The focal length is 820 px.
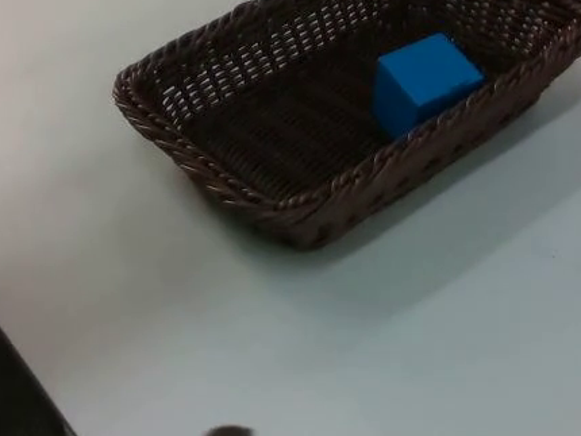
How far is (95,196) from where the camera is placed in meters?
0.554

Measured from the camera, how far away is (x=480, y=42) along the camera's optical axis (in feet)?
2.057

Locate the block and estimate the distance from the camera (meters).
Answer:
(424, 78), 0.525 meters

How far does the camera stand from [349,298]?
48.7 cm

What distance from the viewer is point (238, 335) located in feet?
1.544

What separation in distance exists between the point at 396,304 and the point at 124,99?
211 mm

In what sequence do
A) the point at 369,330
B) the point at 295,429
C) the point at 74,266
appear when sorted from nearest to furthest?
the point at 295,429 < the point at 369,330 < the point at 74,266

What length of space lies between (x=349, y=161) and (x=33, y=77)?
0.267 m

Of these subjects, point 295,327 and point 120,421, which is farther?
point 295,327

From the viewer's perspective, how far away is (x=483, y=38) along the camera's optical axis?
24.59 inches

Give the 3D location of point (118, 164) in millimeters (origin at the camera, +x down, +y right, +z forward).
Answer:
(-38, -120, 576)

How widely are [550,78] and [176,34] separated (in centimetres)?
30.3

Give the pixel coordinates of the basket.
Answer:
[245, 182]

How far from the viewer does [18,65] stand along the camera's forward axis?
0.660 m

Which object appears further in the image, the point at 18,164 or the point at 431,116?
the point at 18,164

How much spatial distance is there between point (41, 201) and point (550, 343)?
33.5 centimetres

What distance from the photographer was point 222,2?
712 mm

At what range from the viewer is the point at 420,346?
46.2cm

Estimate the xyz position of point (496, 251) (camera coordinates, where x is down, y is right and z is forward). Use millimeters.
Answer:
(21, 126, 509)
